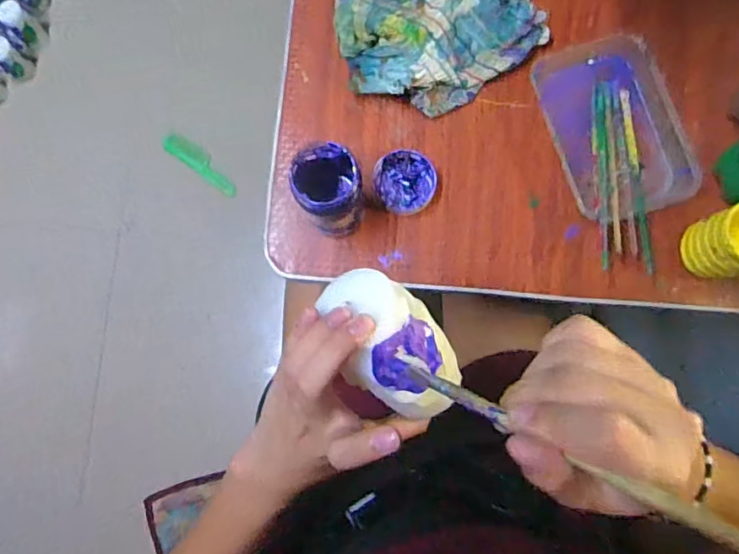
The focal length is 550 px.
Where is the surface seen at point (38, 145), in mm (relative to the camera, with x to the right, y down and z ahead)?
(-769, -305, 1279)

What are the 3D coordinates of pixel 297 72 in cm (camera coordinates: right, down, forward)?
(-7.1, -20.2, 54.2)

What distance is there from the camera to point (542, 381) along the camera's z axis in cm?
22.4

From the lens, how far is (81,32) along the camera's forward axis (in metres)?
1.311

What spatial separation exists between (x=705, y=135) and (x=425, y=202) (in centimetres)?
26.7

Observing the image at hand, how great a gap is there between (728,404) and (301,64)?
59.8 cm

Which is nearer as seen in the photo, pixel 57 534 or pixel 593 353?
pixel 593 353

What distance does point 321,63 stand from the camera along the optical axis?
21.24 inches

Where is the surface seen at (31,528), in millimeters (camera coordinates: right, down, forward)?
(-815, 607, 1321)

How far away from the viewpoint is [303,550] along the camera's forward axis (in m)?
0.487

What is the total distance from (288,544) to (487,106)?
44.3cm

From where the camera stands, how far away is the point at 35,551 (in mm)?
1306

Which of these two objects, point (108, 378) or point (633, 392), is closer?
point (633, 392)

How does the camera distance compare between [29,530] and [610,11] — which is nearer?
[610,11]

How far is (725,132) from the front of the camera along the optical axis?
0.495 m

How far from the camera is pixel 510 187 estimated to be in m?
0.511

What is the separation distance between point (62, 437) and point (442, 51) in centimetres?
133.3

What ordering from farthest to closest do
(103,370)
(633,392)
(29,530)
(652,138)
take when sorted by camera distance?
(29,530) > (103,370) > (652,138) > (633,392)

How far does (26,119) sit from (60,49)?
0.601ft

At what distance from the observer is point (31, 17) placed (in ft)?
4.010

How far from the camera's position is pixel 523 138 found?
0.516m

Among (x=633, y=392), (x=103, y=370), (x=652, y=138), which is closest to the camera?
(x=633, y=392)

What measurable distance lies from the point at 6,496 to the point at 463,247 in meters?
1.397
